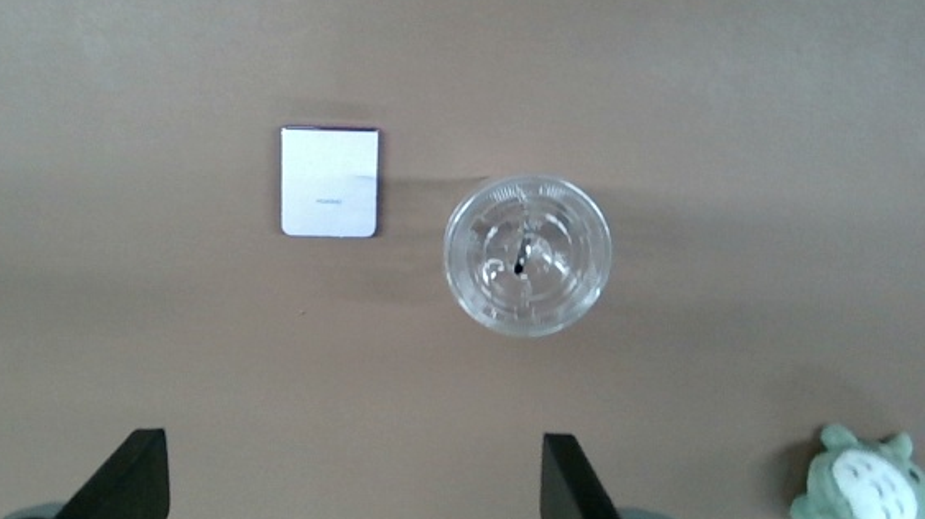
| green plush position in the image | [860, 491] |
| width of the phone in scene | 7.8 centimeters |
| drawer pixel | can't see any drawer |
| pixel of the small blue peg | no small blue peg visible |
